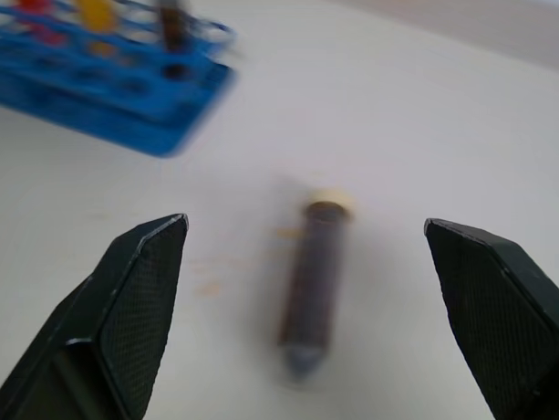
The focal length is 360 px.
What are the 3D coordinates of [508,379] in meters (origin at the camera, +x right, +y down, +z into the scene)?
(0.042, 0.031, 0.067)

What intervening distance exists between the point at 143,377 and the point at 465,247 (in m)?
0.074

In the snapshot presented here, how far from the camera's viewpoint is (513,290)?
0.066 meters

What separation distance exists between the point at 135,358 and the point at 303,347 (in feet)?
0.397

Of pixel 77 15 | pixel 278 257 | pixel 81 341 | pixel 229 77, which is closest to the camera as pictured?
pixel 81 341

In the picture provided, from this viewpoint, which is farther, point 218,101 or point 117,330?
point 218,101

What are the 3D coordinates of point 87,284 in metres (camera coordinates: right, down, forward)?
(-0.033, 0.013, 0.062)

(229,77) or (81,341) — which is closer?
(81,341)

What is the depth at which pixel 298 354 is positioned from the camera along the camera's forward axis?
17.4 centimetres

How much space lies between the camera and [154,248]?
7.6 centimetres

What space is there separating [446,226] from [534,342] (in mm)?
36

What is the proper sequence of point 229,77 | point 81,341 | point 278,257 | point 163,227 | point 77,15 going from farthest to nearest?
1. point 229,77
2. point 77,15
3. point 278,257
4. point 163,227
5. point 81,341

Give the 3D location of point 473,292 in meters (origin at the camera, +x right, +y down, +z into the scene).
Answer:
(0.042, 0.018, 0.077)

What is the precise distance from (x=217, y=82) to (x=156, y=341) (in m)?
0.306

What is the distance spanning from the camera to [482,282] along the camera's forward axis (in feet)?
0.245

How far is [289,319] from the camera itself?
19.0 centimetres

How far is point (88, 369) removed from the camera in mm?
56

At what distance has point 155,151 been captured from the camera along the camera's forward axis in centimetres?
27.7

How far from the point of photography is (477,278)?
7.6cm

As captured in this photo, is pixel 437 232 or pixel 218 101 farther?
pixel 218 101

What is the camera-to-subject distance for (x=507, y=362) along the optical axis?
0.067m
